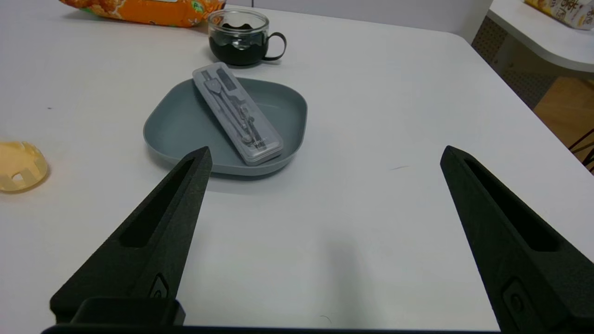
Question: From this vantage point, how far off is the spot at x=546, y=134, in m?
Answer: 0.343 m

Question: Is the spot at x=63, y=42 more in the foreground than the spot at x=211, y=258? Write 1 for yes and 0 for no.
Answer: 0

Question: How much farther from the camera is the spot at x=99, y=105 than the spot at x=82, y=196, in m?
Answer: 0.079 m

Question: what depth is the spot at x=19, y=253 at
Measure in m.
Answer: 0.183 m

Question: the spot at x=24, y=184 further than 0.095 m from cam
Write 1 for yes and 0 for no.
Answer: 1

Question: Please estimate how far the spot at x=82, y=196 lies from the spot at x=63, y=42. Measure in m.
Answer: 0.288 m

